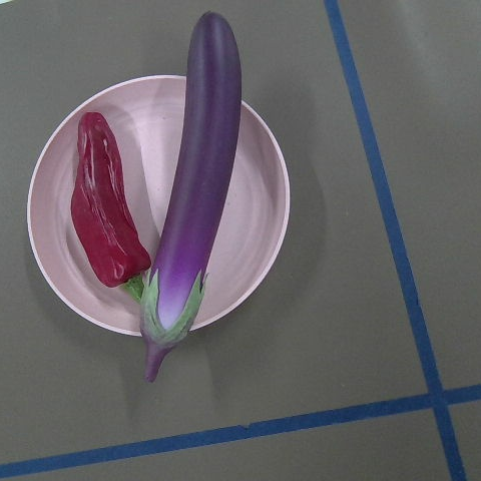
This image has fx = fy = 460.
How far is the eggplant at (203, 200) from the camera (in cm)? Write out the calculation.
Real span: about 3.7 cm
Endpoints: (171, 194), (224, 204)
Apparent span = sqrt((224 - 171)^2 + (204 - 194)^2) = 54 px
Depth = focal length * real span / apparent span = 460 * 3.7 / 54 = 31.5 cm
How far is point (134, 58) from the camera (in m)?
0.40
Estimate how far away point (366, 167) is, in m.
0.36
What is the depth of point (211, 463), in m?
0.34
